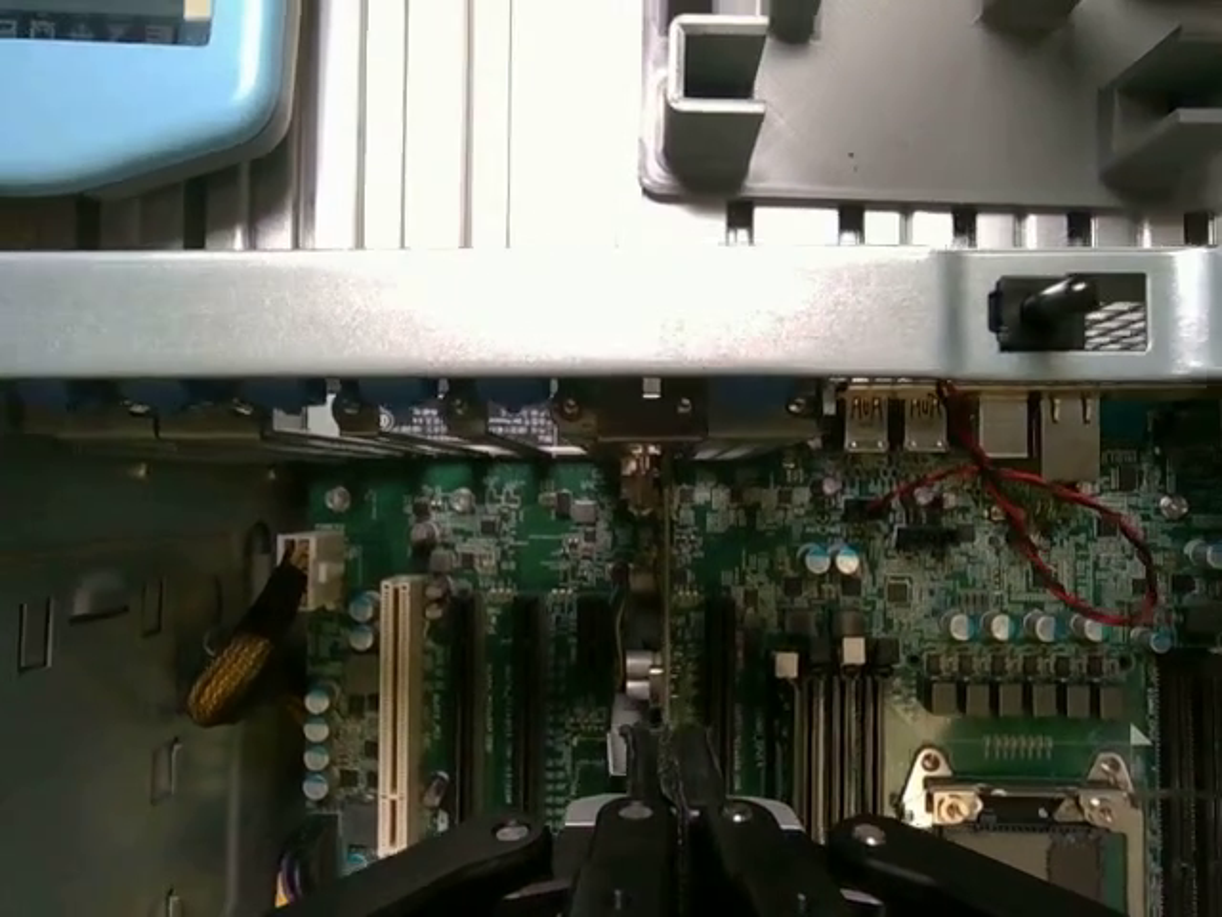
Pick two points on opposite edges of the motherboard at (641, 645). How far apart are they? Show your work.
Real size ~ 28.1 cm
Edges: (309, 637), (1180, 658)
Apparent size = sqrt((1180 - 309)**2 + (658 - 637)**2) = 871 px
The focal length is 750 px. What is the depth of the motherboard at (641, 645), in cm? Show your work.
Depth = focal length * real size / apparent size = 750 * 28.1 / 871 = 24.2 cm
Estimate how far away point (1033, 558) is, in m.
0.24
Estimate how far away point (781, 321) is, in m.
0.10
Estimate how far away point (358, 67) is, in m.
0.27
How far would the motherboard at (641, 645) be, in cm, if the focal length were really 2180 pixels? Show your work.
Depth = focal length * real size / apparent size = 2180 * 28.1 / 871 = 70.3 cm
